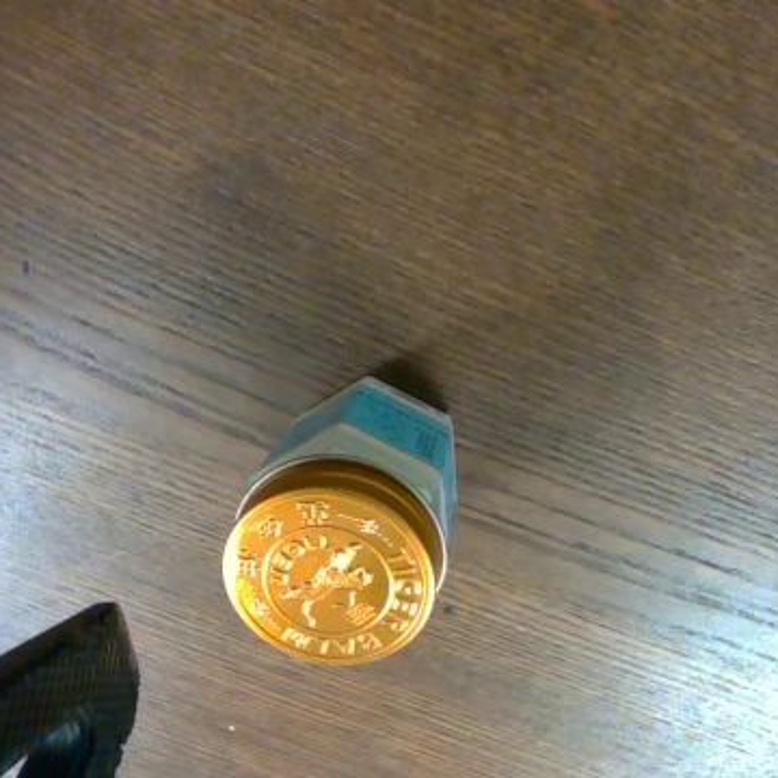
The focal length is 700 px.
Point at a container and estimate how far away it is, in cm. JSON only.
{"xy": [336, 552], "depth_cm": 12.3}
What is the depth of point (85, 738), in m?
0.084
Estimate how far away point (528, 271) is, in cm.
15.8
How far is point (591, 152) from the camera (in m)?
0.149
